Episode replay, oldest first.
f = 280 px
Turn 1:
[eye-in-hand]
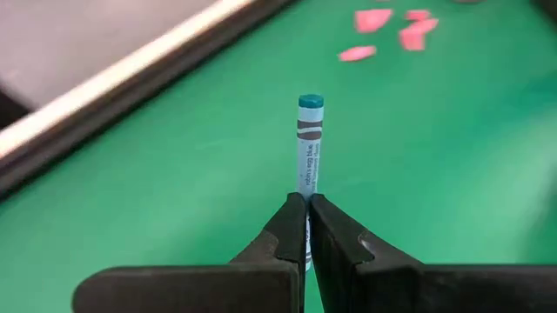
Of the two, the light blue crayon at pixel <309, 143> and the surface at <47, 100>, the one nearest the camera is the light blue crayon at pixel <309, 143>.
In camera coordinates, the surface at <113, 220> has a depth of 21.8cm.
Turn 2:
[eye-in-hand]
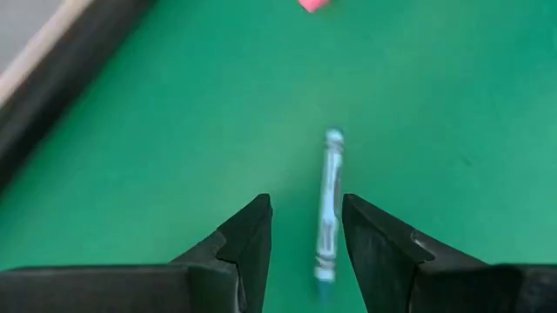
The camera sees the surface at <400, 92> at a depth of 17.0cm.
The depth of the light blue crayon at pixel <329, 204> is 15.5cm.
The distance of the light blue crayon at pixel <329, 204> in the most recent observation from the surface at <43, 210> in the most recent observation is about 15.9cm.
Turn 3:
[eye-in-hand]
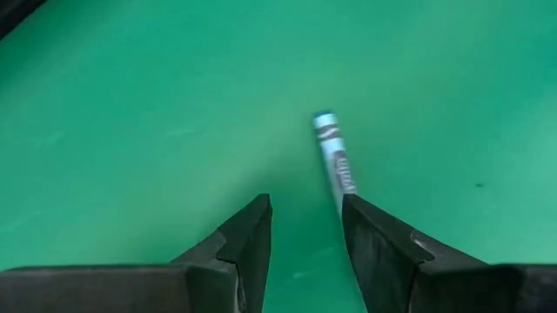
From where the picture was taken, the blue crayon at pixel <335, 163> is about 12.7cm away.
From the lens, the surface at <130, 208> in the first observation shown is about 22.3cm away.
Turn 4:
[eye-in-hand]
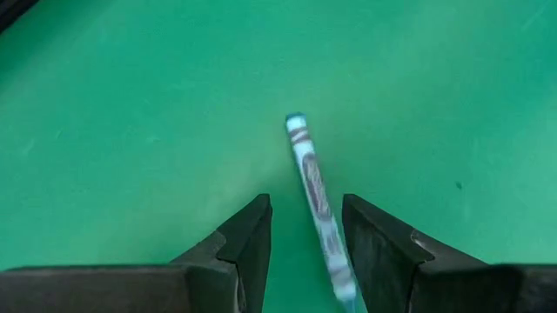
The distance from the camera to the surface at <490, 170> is 13.7cm.
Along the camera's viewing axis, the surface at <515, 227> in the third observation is 13.5cm out.
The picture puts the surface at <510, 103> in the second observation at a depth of 16.9cm.
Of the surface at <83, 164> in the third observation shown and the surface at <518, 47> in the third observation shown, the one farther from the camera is the surface at <518, 47> in the third observation shown.
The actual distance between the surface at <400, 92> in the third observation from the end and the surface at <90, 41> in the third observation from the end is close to 18.6cm.
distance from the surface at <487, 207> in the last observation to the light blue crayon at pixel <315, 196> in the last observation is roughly 8.4cm
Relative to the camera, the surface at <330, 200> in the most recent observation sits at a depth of 13.0cm.
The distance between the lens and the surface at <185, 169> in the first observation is 24.1cm.
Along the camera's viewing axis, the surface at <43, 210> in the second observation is 15.5cm out.
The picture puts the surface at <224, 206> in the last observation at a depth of 12.6cm.
